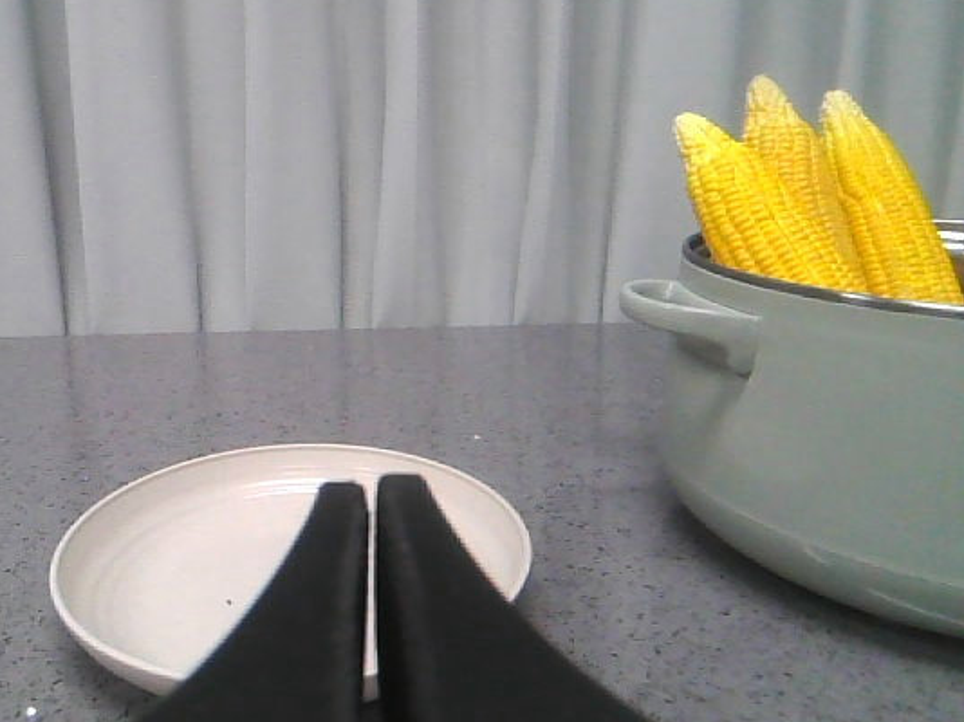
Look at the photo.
Operator: Seen in this image, does the gripper lie left or right of the pale green electric pot at (815,412)?
Robot: Left.
Operator: Pick the pale green electric pot at (815,412) as your reference: is the white plate at (161,567) to the left or to the right in the frame?
Robot: Left.
Operator: Horizontally, is the corn at (907,264) to the left or right of the gripper in the frame?
Robot: Right.
Operator: If the gripper travels 20 centimetres the way it's pointing, do its fingertips pass the point level with the corn at (907,264)? Return a boolean.
Robot: False
